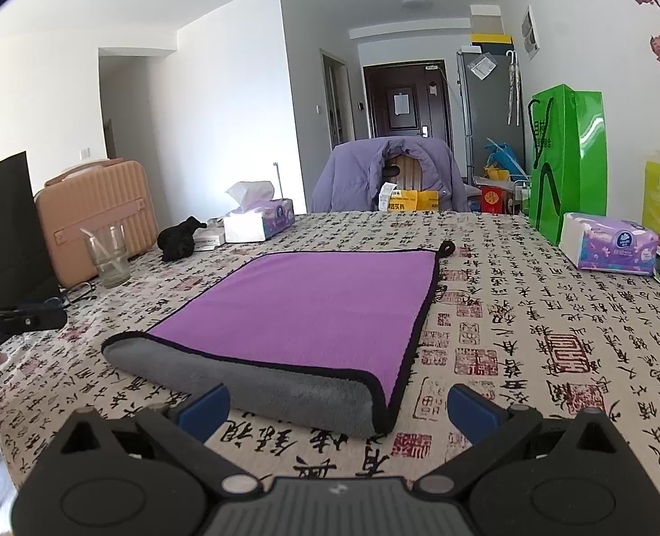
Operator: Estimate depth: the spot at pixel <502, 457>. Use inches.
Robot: 2.2 inches.
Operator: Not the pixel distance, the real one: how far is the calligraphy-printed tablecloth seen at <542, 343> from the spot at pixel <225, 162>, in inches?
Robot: 134.9 inches.
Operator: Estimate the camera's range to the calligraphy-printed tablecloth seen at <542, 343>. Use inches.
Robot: 9.5 inches.
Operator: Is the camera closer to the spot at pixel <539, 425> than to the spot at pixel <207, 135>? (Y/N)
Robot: Y.
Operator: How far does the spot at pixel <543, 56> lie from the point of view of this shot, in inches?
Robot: 56.8 inches.
